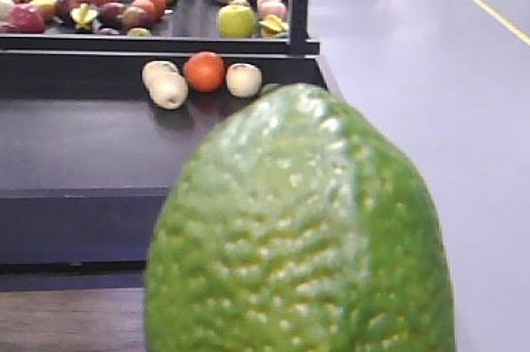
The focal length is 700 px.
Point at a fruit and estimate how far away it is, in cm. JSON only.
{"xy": [300, 305], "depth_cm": 10.5}
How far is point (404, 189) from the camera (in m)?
0.117
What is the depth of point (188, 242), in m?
0.115
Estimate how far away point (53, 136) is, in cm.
137.6
